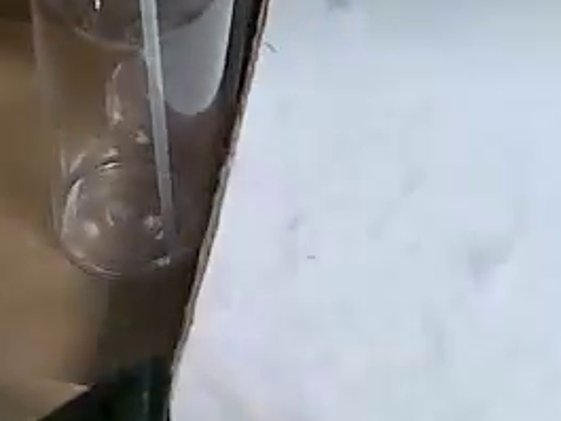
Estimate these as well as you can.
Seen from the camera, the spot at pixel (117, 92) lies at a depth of 20.4 centimetres.
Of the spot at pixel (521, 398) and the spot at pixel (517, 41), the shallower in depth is the spot at pixel (521, 398).
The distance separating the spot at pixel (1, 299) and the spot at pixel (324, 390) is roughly 8.7 centimetres.
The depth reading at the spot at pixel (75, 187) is 23.3 centimetres.
